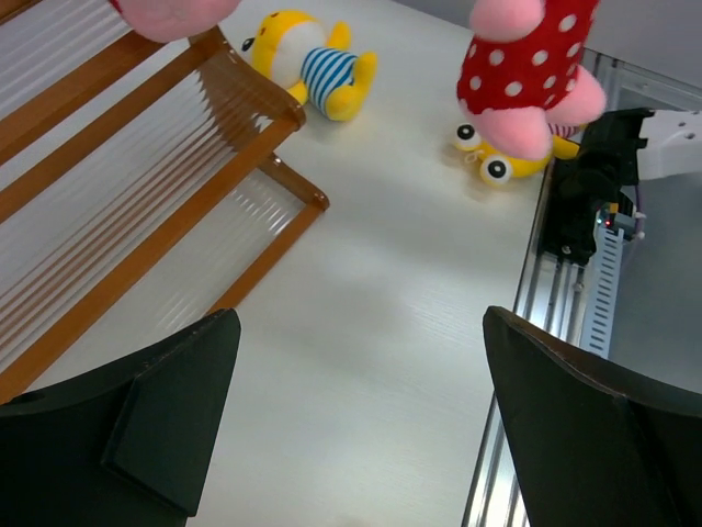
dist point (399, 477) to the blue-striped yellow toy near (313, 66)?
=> Approximately 0.519 metres.
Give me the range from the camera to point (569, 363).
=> About 0.092 metres from the camera.
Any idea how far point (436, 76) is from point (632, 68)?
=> Roughly 0.351 metres.
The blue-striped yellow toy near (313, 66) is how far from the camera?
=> 0.569 metres or so.
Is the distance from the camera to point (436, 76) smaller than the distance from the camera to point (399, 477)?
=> no
